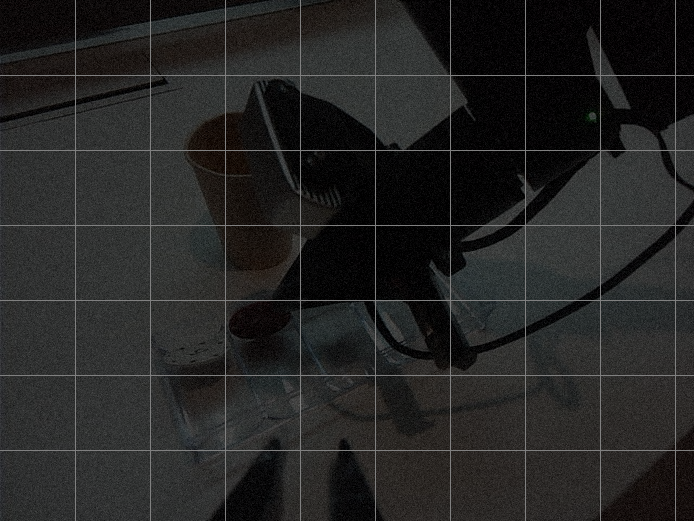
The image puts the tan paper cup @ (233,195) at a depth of 30.2 centimeters.
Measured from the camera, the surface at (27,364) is 30.0 centimeters away.
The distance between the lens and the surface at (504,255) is 38.4 centimeters.
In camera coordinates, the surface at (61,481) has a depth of 25.2 centimeters.
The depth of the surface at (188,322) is 32.5 centimeters.
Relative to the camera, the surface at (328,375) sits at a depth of 30.1 centimeters.
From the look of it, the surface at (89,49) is 60.0 centimeters from the camera.
